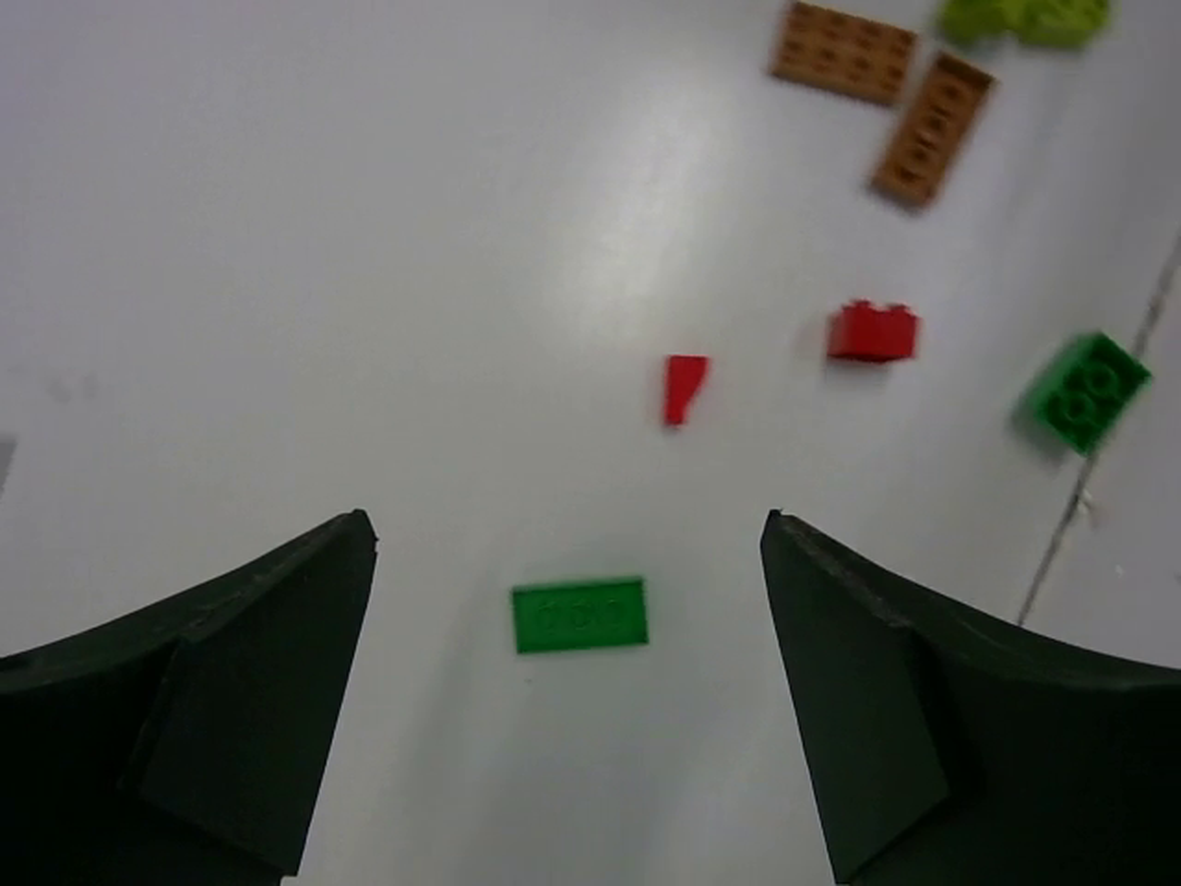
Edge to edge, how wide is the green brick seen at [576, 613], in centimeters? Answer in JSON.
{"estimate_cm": 3.3}
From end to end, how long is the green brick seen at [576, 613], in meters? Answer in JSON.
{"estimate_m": 0.063}
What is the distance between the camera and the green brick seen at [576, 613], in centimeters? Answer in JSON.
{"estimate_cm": 34.9}
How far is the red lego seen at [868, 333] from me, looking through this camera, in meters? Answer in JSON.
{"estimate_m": 0.313}
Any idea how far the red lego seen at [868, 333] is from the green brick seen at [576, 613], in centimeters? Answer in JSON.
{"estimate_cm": 18.5}
